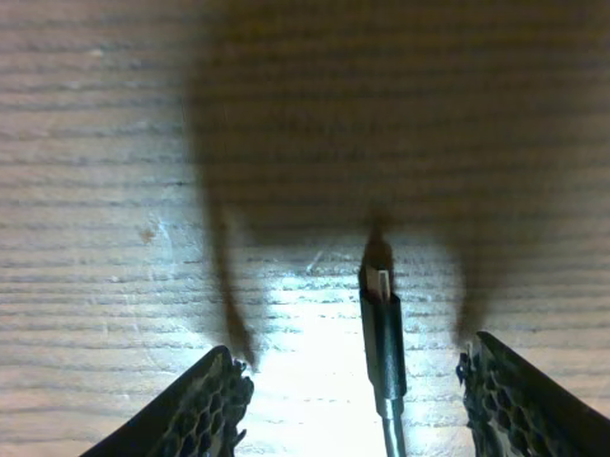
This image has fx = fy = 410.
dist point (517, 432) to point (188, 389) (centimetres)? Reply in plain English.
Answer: Between point (517, 432) and point (188, 389), the distance is 5.9cm.
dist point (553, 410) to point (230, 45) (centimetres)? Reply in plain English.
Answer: Between point (553, 410) and point (230, 45), the distance is 8.1cm.
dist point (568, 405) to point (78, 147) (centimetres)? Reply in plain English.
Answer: Between point (568, 405) and point (78, 147), the distance is 9.8cm.
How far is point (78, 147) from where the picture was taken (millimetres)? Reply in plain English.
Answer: Point (78, 147) lies at roughly 85mm from the camera.
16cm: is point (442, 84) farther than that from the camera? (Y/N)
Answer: N
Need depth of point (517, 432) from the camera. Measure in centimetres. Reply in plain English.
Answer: Looking through the camera, point (517, 432) is about 5.1cm away.
